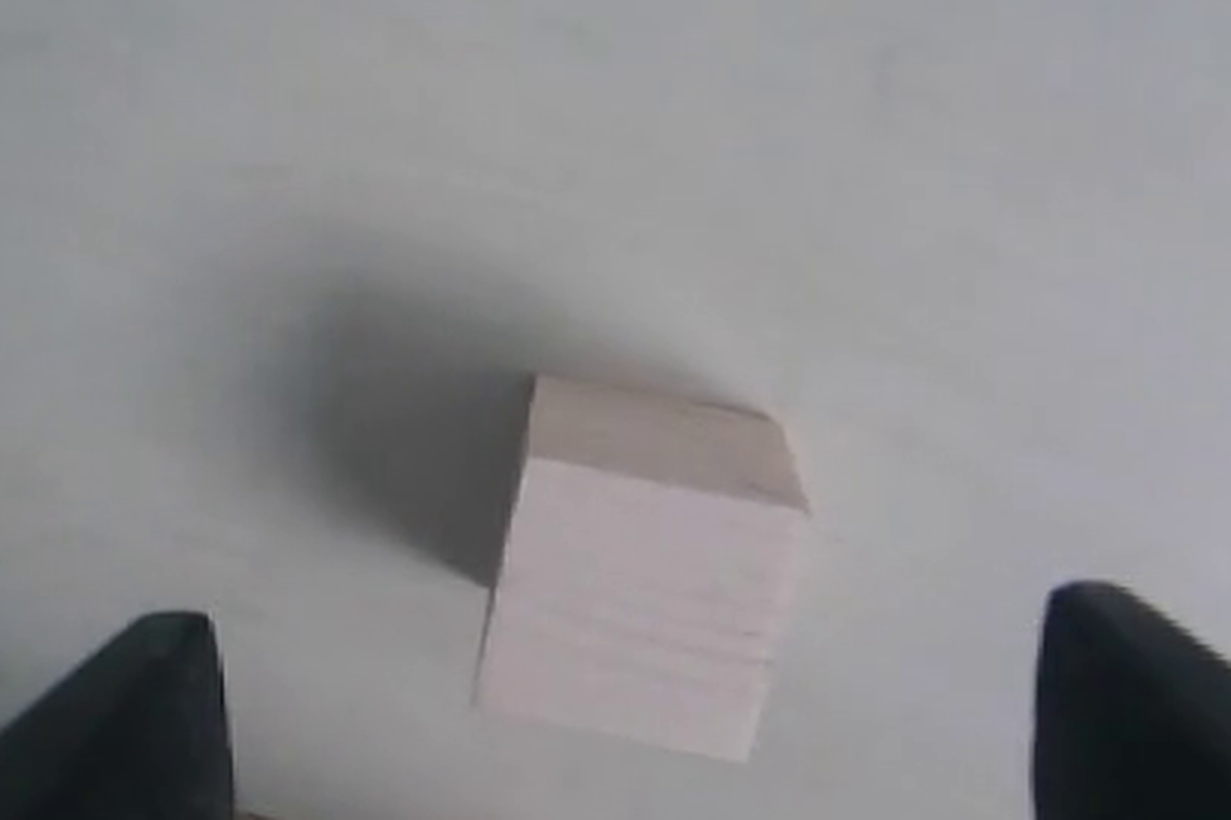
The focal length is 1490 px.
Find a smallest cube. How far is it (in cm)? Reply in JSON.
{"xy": [648, 579], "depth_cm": 20.8}
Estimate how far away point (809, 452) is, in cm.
24.6
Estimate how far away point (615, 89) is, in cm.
23.3
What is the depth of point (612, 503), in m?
0.205
